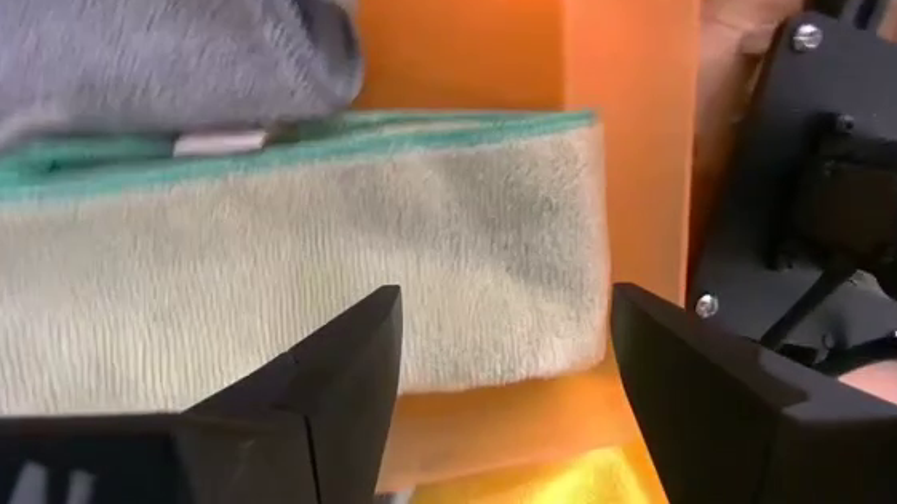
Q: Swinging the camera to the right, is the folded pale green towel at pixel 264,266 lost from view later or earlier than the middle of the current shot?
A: earlier
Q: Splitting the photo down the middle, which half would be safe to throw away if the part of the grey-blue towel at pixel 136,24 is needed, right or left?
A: right
